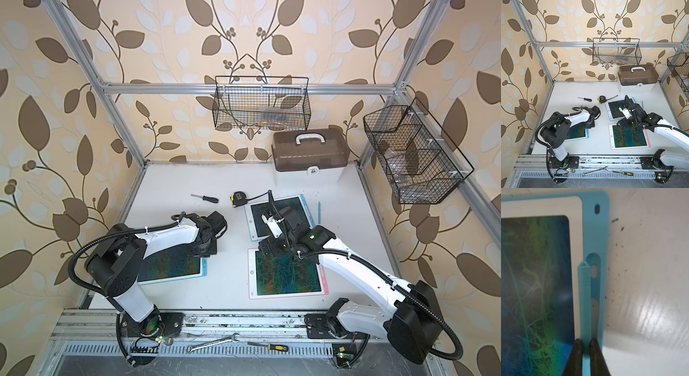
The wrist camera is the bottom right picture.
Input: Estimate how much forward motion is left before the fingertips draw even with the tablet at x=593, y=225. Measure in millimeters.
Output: 16 mm
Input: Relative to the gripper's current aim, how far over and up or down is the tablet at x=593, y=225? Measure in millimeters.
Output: Right: 4 mm / up: 86 mm
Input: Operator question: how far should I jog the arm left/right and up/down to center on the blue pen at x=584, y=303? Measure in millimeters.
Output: Left: 2 mm / up: 37 mm
